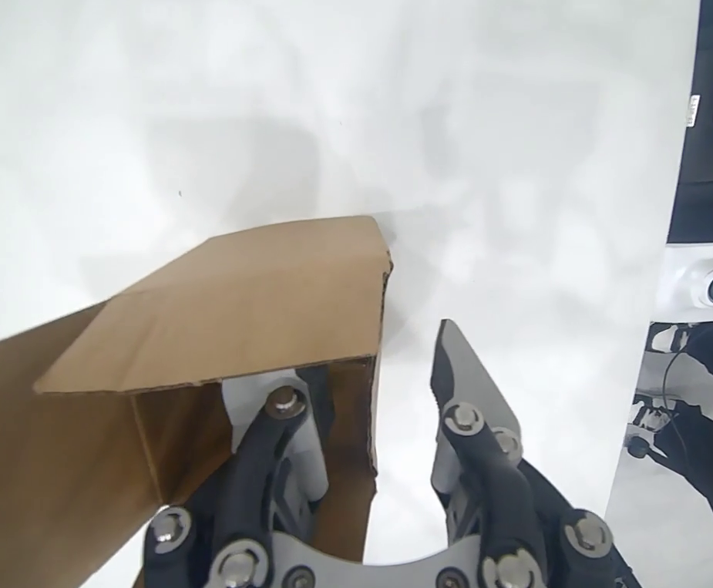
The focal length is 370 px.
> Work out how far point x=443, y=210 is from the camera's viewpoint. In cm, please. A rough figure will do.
Roughly 17 centimeters
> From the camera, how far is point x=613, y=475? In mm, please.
Roughly 232 millimeters
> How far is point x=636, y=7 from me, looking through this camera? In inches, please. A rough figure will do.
Roughly 6 inches
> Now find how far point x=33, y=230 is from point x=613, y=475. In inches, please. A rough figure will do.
Roughly 14 inches
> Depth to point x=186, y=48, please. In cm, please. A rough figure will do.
Roughly 15 centimeters
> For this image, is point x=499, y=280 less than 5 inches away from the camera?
No
